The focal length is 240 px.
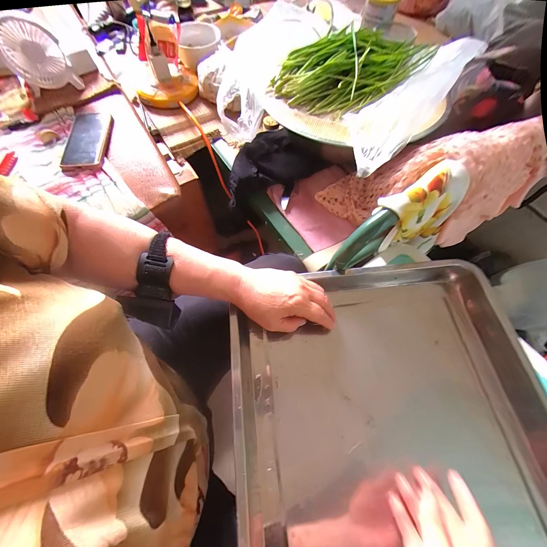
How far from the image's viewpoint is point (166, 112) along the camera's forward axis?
60.9 cm

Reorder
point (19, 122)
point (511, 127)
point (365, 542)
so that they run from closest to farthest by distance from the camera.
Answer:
point (365, 542) → point (511, 127) → point (19, 122)

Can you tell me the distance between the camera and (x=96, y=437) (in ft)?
0.59

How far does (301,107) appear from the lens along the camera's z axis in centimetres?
45.1

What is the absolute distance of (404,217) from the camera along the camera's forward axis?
1.039ft

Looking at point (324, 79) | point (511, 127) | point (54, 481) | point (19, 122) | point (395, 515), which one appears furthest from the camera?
point (19, 122)

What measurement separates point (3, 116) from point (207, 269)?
638 mm

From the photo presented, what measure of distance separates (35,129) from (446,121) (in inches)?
32.16

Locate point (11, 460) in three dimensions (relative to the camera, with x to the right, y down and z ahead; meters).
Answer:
(-0.147, 0.105, 0.135)

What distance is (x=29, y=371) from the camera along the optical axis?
15.2 cm

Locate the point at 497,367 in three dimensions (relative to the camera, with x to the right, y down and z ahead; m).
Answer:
(0.321, 0.135, 0.344)

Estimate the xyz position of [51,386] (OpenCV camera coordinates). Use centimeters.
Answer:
(-14.9, 7.6, 16.1)

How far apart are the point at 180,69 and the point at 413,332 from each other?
844 mm

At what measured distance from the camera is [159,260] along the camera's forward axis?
28.7cm

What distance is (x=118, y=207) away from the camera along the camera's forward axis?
47.3 cm

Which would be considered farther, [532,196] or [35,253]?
[532,196]

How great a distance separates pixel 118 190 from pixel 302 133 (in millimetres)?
376

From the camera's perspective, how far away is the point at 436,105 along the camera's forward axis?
0.35 meters

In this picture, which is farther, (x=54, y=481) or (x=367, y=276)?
(x=367, y=276)

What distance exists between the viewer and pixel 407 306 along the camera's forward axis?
0.40 meters

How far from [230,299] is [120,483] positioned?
0.19 meters

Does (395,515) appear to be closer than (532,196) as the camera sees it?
Yes

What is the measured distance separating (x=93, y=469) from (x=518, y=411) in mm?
477
